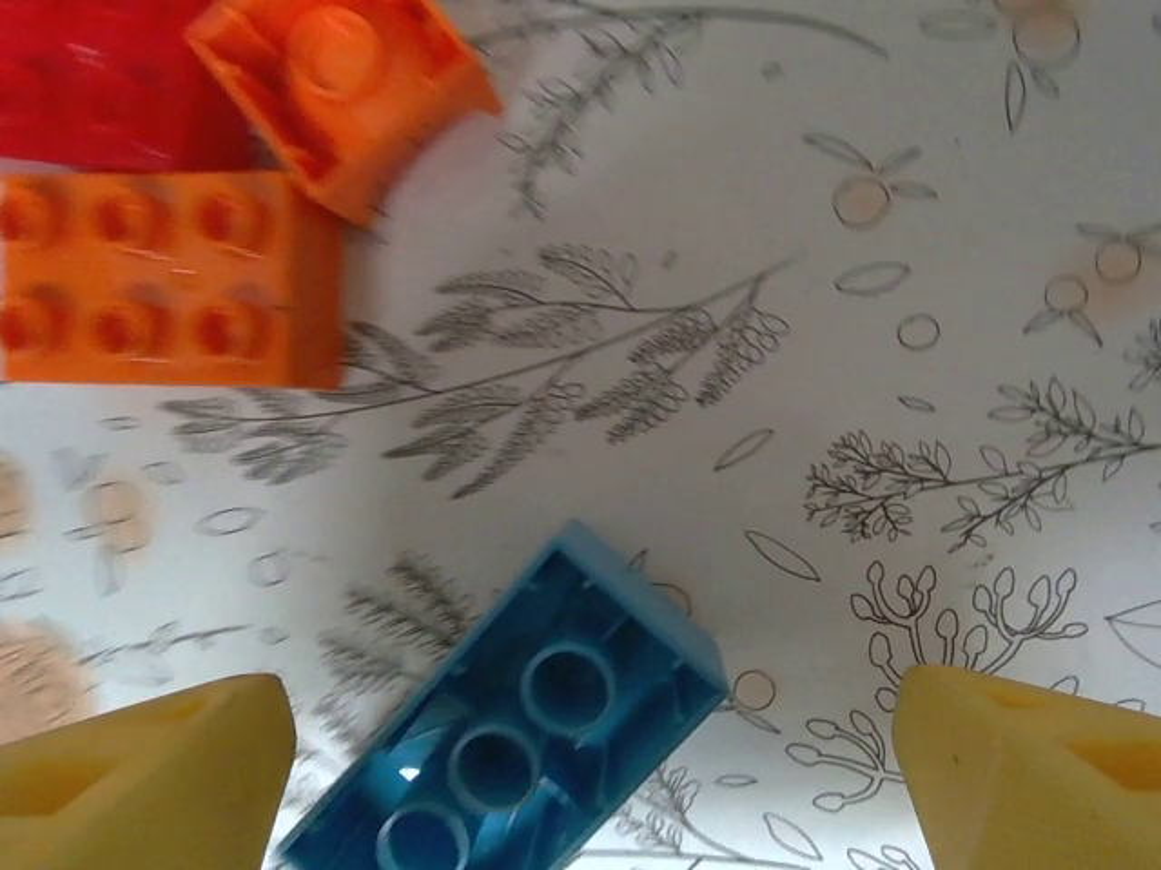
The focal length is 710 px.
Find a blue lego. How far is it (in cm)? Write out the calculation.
Position in the image: (586, 678)
Edges: (427, 683), (592, 833)
Span in pixels = sqrt((592 - 427)**2 + (833 - 683)**2) = 223 px
Physical span ~ 3.1 cm
Depth = focal length * physical span / span in pixels = 710 * 3.1 / 223 = 9.9 cm
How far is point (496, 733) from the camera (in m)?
0.100
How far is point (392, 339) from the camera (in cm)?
12.1
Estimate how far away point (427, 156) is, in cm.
12.0
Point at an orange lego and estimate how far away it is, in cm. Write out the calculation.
Position in the image: (142, 280)
Edges: (171, 176), (171, 383)
Span in pixels = 383 - 176 = 207 px
Physical span ~ 3.1 cm
Depth = focal length * physical span / span in pixels = 710 * 3.1 / 207 = 10.6 cm
